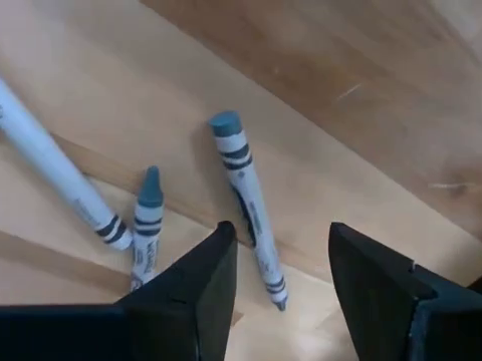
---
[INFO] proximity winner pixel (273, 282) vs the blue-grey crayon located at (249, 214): The blue-grey crayon located at (249, 214).
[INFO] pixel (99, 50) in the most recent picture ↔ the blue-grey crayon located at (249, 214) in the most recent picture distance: 7 centimetres.
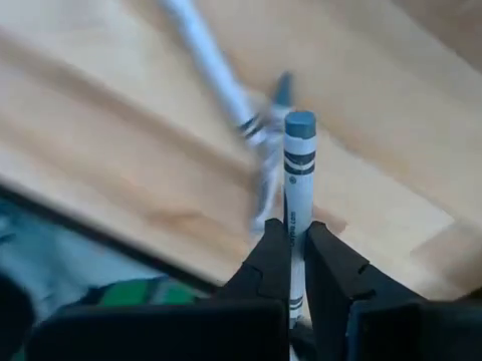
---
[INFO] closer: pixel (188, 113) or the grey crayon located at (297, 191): The grey crayon located at (297, 191).
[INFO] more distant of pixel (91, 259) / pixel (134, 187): Pixel (91, 259).
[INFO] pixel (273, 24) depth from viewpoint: 11 centimetres.
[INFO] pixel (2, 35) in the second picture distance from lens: 14 centimetres.
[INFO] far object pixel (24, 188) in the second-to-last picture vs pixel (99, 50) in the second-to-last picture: Pixel (24, 188) in the second-to-last picture.
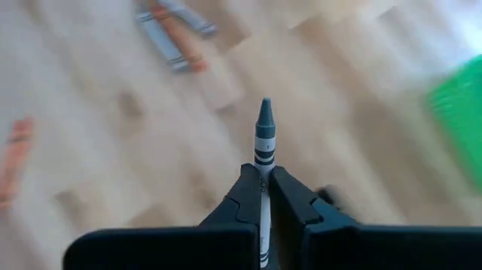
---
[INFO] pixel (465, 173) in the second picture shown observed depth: 13 centimetres.
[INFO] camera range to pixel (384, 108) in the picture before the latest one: 12 centimetres.
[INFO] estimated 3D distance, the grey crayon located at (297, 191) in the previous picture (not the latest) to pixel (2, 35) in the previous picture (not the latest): 14 centimetres.
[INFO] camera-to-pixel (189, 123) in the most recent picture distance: 26 centimetres.
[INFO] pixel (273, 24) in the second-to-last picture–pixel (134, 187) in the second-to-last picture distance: 11 centimetres.
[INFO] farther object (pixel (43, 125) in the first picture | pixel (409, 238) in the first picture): Pixel (409, 238) in the first picture.
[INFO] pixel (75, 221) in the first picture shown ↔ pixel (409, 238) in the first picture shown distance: 13 centimetres.
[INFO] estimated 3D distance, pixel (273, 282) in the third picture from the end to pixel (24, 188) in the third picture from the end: 10 centimetres.
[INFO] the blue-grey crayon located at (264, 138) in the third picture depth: 10 centimetres.
